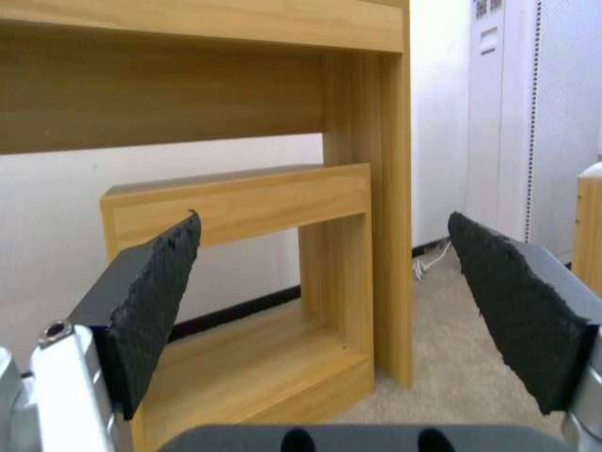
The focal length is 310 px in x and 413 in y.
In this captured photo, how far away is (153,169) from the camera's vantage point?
106.0 centimetres

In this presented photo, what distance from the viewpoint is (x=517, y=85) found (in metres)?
1.163

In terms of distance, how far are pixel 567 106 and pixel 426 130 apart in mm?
622

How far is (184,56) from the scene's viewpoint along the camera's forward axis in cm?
77.3

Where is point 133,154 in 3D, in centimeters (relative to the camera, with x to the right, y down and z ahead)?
(-58.1, -18.0, 102.3)

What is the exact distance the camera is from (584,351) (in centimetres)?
7.0

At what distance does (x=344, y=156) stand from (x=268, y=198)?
38.5 centimetres

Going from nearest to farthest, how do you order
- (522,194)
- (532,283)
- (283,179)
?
(532,283) → (283,179) → (522,194)

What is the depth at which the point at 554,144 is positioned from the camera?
121.1cm

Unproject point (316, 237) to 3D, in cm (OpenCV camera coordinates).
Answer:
(4.3, 3.2, 97.3)

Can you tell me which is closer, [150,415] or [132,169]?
[150,415]

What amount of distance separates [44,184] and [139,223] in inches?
25.59

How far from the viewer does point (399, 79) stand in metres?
0.730

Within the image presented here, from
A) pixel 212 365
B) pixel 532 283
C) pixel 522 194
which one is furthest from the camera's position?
pixel 522 194

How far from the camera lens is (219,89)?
834mm

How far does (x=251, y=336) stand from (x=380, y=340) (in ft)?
1.301

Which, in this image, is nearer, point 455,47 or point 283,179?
point 283,179

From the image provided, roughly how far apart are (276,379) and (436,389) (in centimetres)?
44.1

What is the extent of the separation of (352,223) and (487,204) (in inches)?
33.78

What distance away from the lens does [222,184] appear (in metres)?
0.590

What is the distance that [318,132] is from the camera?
1021 millimetres

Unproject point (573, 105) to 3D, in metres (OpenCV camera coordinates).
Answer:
(1.122, -0.370, 1.242)

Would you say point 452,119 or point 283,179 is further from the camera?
point 452,119
